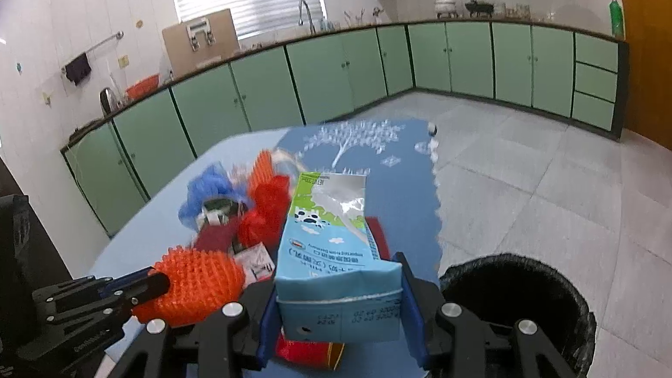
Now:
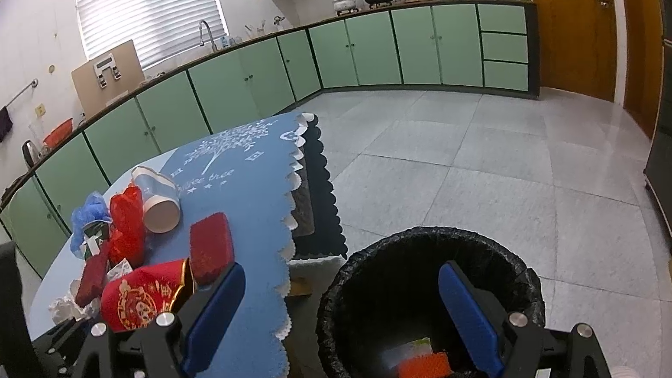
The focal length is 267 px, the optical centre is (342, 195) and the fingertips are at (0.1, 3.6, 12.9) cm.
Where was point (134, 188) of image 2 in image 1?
[286, 176]
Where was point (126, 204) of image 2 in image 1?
[278, 193]
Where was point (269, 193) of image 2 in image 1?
[416, 205]
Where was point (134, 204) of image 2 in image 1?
[285, 193]
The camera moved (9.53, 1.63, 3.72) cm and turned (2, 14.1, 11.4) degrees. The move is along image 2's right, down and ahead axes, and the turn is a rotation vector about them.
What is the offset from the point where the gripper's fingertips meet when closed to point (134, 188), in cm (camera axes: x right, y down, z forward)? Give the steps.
Match in image 1: (286, 176)
Lens distortion: too large to triangulate
Depth by eye: about 22.2 cm
Right of the camera: about -22.5 cm
Down from the camera: about -0.8 cm
From the fingertips = (right, down, depth) - fingertips = (-22.5, -0.8, 22.2) - (0.1, 3.6, 12.9) = (-22.6, -4.4, 9.3) cm
Between the fingers? no
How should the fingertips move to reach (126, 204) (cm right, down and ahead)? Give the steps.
Match in image 1: (278, 193)
Lens distortion: too large to triangulate
Depth by eye: about 20.5 cm
Right of the camera: about -22.1 cm
Down from the camera: about 1.0 cm
From the fingertips = (right, down, depth) - fingertips = (-22.1, 1.0, 20.5) - (0.1, 3.6, 12.9) = (-22.2, -2.6, 7.6) cm
Between the fingers? no
